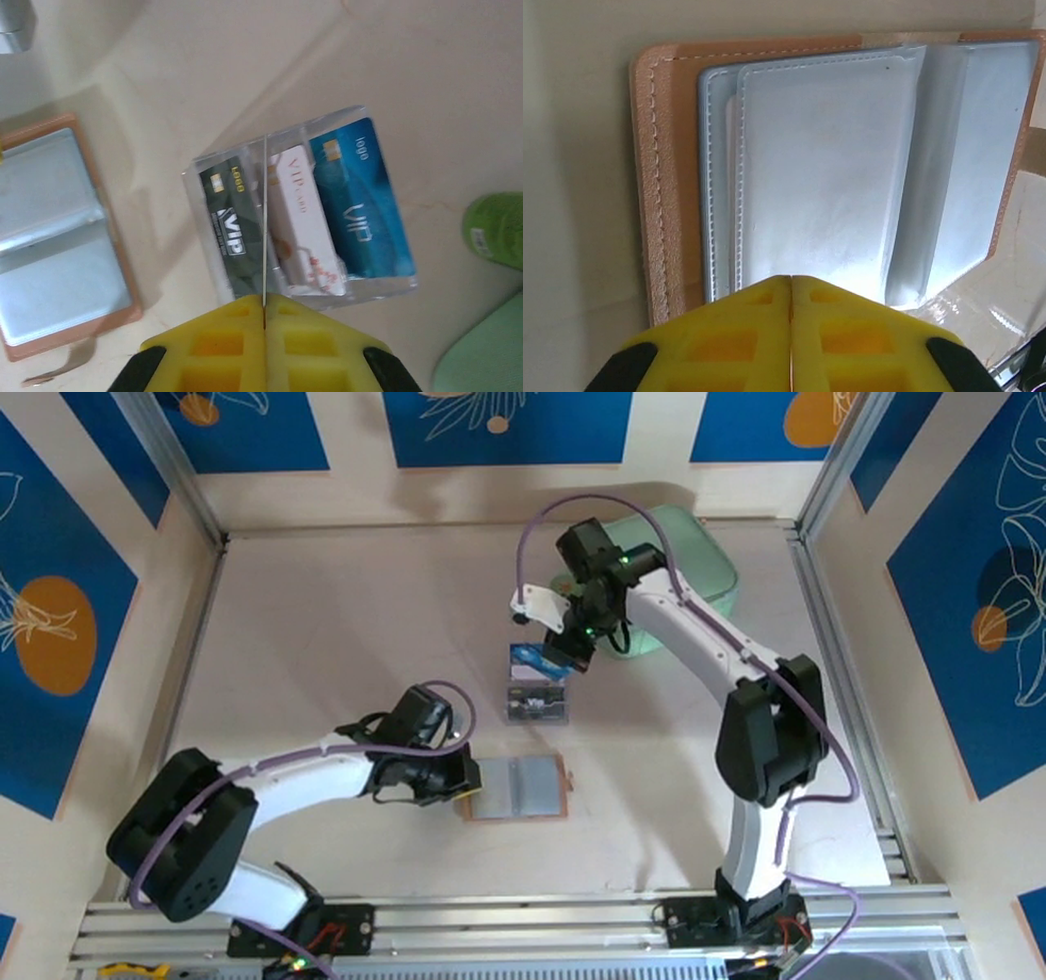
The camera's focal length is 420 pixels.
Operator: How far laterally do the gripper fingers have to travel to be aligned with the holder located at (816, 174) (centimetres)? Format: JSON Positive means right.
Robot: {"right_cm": 0.6}
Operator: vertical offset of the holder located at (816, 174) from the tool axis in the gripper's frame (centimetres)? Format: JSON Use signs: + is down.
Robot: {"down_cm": -2.0}
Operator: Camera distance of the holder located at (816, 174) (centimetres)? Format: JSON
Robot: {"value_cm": 10.2}
